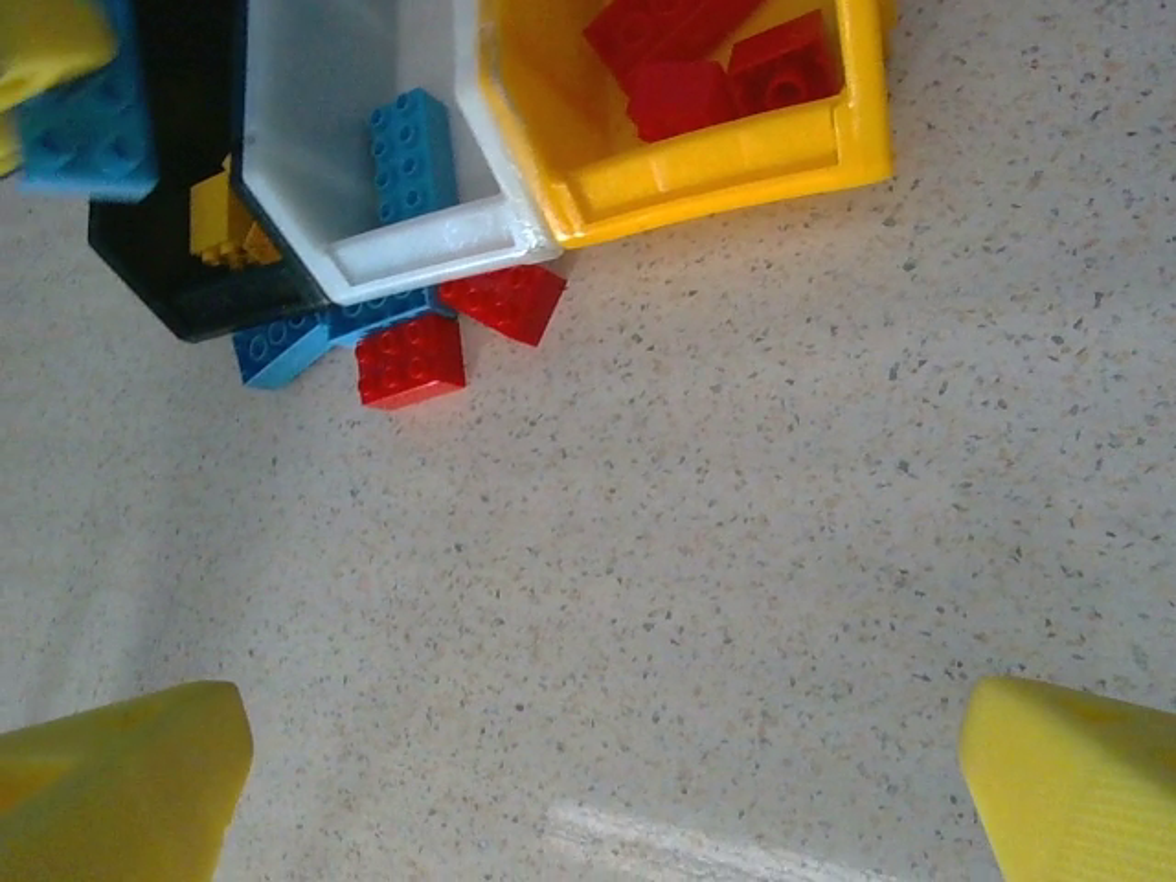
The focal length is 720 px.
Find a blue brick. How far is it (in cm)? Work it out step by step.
Location: (280, 350)
Edges: (277, 320), (292, 379)
Apparent size = √((292 − 277)² + (379 − 320)²) = 61 px
Actual size ≈ 3.3 cm
Depth = focal length × actual size / apparent size = 720 × 3.3 / 61 = 39.0 cm
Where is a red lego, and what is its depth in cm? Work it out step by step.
Location: (410, 362)
Edges: (358, 379), (459, 346)
Apparent size = √((459 − 358)² + (379 − 346)²) = 106 px
Actual size ≈ 5.0 cm
Depth = focal length × actual size / apparent size = 720 × 5.0 / 106 = 34.0 cm
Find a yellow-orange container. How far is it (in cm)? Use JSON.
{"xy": [601, 184], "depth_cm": 25.3}
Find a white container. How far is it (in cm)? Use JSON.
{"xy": [324, 59], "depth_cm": 32.4}
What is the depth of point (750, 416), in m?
0.27
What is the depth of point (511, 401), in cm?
31.7
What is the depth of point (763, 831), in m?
0.25
